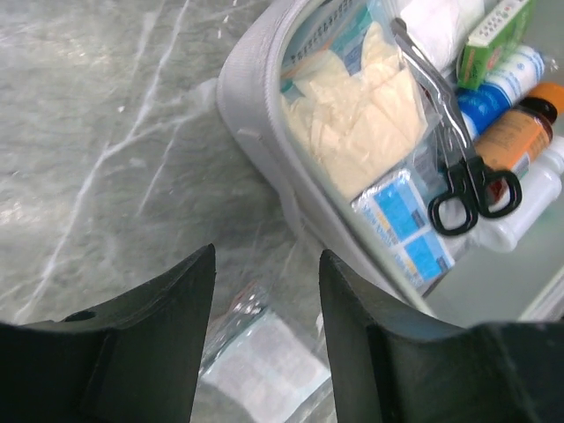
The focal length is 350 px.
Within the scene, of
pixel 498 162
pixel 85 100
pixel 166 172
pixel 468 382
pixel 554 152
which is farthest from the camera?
pixel 554 152

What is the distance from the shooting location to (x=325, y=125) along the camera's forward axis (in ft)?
0.652

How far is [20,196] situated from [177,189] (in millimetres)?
78

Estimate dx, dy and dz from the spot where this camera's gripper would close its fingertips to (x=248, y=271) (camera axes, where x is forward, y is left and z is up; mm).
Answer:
(86, 16, -22)

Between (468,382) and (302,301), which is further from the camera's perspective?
(302,301)

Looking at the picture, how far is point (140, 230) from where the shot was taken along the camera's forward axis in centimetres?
20.1

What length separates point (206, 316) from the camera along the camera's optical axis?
0.438 ft

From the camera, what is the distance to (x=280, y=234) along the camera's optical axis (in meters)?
0.237

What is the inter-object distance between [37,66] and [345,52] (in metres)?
0.156

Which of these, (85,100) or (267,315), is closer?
(85,100)

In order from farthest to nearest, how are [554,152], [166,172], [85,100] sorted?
[554,152] → [166,172] → [85,100]

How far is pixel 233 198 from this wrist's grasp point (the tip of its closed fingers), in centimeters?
7.7

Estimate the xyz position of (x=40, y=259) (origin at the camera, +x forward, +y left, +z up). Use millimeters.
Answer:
(184, 130, -25)

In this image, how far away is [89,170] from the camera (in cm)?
18.3

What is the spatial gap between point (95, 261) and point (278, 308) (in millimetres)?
126

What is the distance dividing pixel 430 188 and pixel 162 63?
0.181 metres

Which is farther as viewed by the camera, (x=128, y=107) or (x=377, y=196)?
(x=377, y=196)

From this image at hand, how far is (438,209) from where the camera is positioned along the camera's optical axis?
9.10 inches

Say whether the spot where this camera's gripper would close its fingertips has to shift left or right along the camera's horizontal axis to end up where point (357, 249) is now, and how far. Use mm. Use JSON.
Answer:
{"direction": "right", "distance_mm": 45}

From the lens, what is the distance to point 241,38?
0.630 ft

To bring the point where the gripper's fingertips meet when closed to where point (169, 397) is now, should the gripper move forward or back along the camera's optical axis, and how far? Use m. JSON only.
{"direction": "back", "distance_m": 0.059}

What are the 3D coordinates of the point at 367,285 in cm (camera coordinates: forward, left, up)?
(10.1, -2.5, -2.1)

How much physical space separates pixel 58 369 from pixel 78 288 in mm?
168

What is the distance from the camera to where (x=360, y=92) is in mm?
200

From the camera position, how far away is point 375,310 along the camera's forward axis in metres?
0.081

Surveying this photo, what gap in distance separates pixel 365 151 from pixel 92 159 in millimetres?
153

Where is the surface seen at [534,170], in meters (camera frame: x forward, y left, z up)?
(0.258, -0.192, 0.033)
